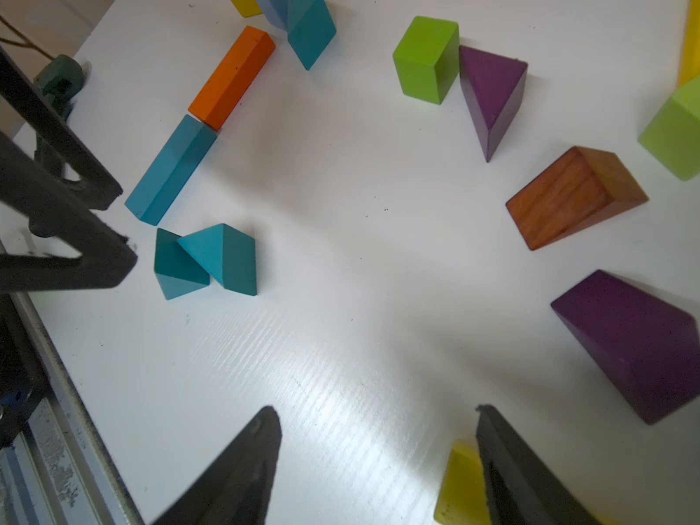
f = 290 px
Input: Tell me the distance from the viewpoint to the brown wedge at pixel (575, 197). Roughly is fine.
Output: about 13 cm
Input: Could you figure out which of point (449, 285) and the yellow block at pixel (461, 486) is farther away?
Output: point (449, 285)
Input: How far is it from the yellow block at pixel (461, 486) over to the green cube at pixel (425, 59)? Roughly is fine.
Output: about 21 cm
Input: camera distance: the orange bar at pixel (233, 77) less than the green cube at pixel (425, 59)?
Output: nope
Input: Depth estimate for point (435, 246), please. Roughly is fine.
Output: about 17 cm
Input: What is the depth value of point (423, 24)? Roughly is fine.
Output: about 18 cm
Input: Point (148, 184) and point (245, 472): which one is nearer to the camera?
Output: point (245, 472)
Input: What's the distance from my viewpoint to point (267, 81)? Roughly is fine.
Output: about 26 cm
